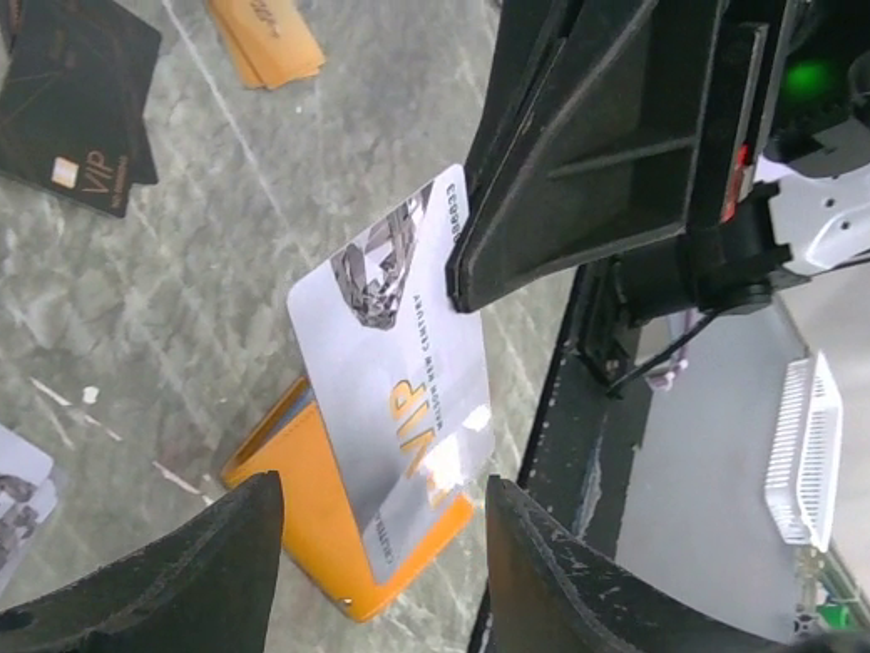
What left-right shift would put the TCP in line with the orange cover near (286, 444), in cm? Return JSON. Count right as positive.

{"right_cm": -5.0}

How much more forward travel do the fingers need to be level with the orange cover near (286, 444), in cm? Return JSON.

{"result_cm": 10.7}

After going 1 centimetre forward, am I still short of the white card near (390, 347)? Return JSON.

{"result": true}

